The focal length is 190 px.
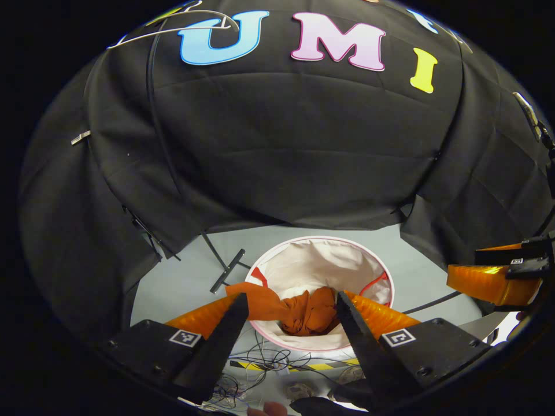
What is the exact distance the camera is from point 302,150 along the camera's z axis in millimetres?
651

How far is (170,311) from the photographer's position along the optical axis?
31.64 inches

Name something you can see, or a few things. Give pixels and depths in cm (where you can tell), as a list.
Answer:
- orange garment (309, 309)
- black bar (228, 271): 92.4 cm

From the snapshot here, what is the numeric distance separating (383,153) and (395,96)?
0.292m

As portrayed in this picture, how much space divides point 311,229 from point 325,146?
572mm

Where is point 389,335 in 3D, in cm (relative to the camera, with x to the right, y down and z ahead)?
(5.7, 7.6, 6.0)

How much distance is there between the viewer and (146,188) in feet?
2.378

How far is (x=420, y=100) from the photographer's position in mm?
442

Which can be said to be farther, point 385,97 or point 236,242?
point 236,242

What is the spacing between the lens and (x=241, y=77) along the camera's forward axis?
1.462ft

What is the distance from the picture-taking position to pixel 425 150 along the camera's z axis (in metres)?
0.632

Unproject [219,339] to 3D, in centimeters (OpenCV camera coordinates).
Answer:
(-3.5, 8.4, 7.5)

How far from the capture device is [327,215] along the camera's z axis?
0.935 meters

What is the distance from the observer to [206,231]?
1059 millimetres

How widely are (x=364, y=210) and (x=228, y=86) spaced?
0.910 meters

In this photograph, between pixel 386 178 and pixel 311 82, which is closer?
pixel 311 82

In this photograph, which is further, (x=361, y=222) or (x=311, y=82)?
(x=361, y=222)

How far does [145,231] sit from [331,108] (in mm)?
1190
